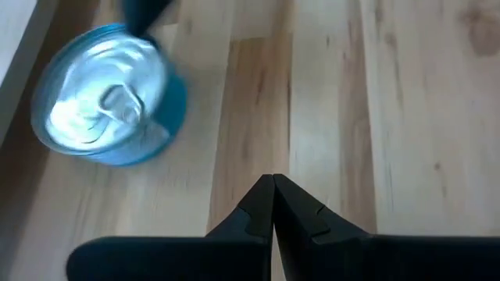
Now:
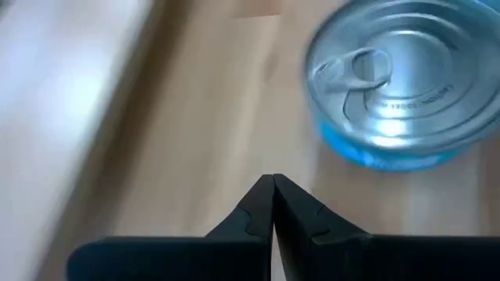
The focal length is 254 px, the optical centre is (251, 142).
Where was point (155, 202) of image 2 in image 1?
[67, 223]
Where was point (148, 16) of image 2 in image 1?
[42, 29]
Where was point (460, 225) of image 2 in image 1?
[336, 202]
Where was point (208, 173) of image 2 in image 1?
[122, 185]
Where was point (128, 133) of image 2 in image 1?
[33, 154]
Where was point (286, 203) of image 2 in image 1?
on the gripper
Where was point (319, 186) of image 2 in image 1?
[225, 184]
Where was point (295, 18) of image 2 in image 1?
[199, 30]
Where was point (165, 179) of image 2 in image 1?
[77, 197]
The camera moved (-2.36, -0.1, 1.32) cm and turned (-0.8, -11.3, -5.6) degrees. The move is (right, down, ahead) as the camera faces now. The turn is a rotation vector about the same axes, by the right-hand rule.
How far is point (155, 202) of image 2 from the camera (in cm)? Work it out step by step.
Match in image 1: (67, 223)
Lens distortion: small
Corrected for the turn = (67, 223) rotated by (0.8, 11.3, 5.6) degrees = (129, 196)
Disparity in x = 129 - 155 = -26 px
Pixels from centre = 129 - 251 = -122 px
Depth = (focal length * move right - pixels from centre * move ahead) / disparity = (254 * (-2.36) - (-122) * 1.32) / (-26) = (-599.44 - (-161.04)) / (-26) = -438.4 / (-26) = 16.9 cm
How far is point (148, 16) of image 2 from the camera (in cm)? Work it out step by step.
Match in image 1: (42, 29)
Lens distortion: small
Corrected for the turn = (42, 29) rotated by (0.8, 11.3, 5.6) degrees = (124, 23)
Disparity in x = 124 - 148 = -24 px
Pixels from centre = 124 - 251 = -127 px
Depth = (focal length * move right - pixels from centre * move ahead) / disparity = (254 * (-2.36) - (-127) * 1.32) / (-24) = (-599.44 - (-167.64)) / (-24) = -431.8 / (-24) = 18.0 cm
